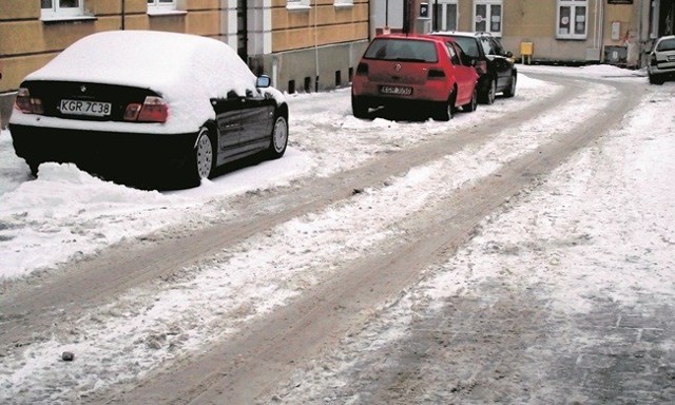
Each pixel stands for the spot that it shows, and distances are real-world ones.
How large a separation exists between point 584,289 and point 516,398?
237 cm

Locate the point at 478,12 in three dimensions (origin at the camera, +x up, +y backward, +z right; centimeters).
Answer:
(844, -5478, 624)

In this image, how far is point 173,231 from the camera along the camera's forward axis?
32.4 ft

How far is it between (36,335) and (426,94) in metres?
14.5

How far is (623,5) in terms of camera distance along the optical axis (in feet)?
166

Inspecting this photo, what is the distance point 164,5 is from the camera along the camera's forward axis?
21.9 metres

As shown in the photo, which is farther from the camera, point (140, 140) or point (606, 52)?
point (606, 52)

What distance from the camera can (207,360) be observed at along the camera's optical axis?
20.8ft

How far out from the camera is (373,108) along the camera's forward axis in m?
21.1

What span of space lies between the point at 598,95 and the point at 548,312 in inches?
913

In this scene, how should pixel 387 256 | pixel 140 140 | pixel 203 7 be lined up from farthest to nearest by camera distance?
pixel 203 7
pixel 140 140
pixel 387 256

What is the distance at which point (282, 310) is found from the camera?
7418mm

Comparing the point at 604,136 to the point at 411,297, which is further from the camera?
the point at 604,136

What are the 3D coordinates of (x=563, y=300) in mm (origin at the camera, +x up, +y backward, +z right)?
(-609, -7715, 1413)

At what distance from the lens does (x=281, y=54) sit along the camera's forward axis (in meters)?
26.4

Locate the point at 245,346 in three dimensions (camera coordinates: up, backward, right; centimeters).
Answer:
(-77, -664, -50)

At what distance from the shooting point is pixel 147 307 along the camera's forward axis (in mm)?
7379

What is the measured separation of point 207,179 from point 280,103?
266cm

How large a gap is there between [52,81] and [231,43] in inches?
500

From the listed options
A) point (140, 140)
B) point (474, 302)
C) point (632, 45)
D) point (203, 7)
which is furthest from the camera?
point (632, 45)

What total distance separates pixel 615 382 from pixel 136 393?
2.30m

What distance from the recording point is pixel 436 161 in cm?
1484

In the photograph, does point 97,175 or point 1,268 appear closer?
point 1,268
